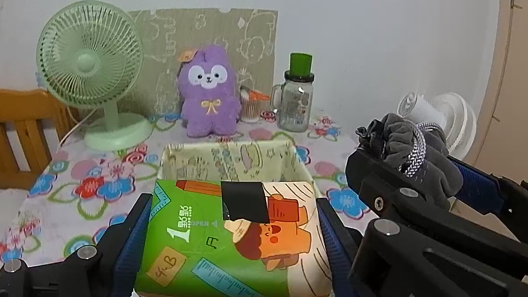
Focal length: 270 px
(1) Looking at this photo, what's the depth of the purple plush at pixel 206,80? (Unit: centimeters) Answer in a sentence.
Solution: From the viewpoint of this photo, the purple plush at pixel 206,80 is 62.1 centimeters away.
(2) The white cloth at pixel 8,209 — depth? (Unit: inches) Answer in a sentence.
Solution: The range from the camera to the white cloth at pixel 8,209 is 18.4 inches.
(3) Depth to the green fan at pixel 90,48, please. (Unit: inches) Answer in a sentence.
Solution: Relative to the camera, the green fan at pixel 90,48 sits at a depth of 16.8 inches.
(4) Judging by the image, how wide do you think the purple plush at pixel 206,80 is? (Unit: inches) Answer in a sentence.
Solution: The purple plush at pixel 206,80 measures 5.0 inches across.
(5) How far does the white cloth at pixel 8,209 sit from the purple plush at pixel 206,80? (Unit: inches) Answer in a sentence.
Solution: The real-world distance between the purple plush at pixel 206,80 and the white cloth at pixel 8,209 is approximately 22.9 inches.
